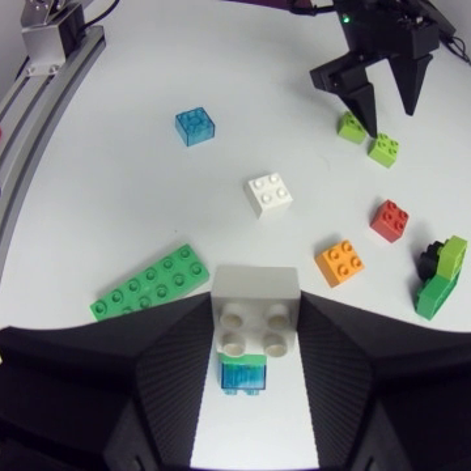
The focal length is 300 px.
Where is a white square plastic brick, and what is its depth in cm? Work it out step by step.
Pixel: (268, 196)
Endpoints: (260, 178), (277, 212)
Size in the image = sqrt((277 - 260)^2 + (212 - 178)^2) = 38 px
Real size ≈ 3.4 cm
Distance from the camera = focal length * real size / size in the image = 300 * 3.4 / 38 = 26.8 cm
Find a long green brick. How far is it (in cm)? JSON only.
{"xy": [437, 288], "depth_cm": 24.7}
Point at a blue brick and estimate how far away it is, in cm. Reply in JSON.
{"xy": [194, 123], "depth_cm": 28.3}
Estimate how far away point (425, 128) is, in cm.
40.3
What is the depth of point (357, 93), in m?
0.25
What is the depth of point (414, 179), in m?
0.34
